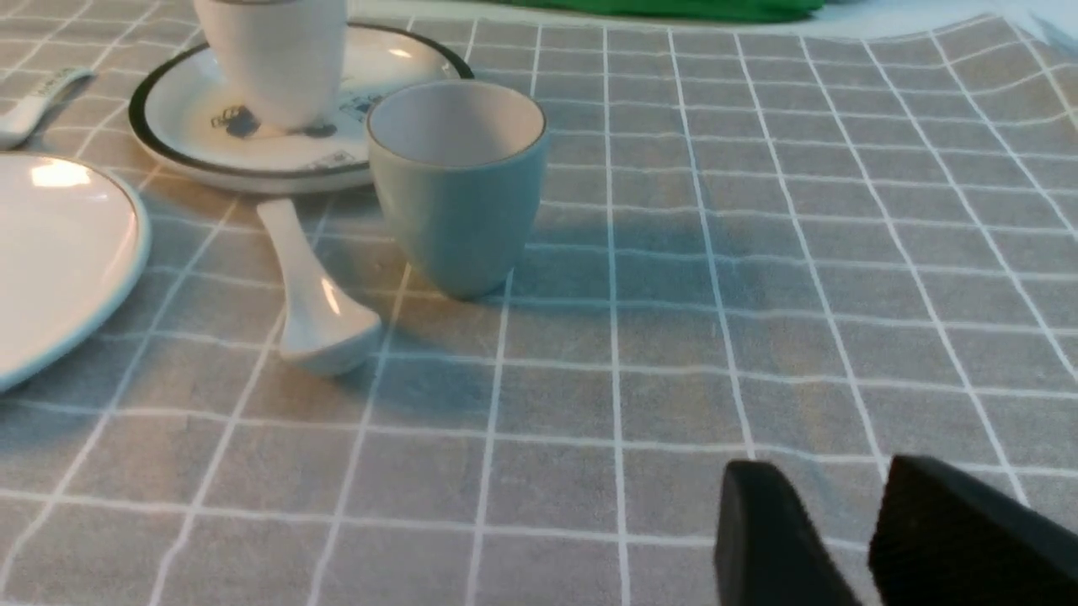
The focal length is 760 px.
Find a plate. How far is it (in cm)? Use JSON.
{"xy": [200, 133], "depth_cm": 43.0}
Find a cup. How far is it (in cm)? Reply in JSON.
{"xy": [458, 141], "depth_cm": 34.4}
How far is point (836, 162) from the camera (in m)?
0.451
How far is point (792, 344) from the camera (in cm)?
33.4
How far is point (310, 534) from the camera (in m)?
0.256
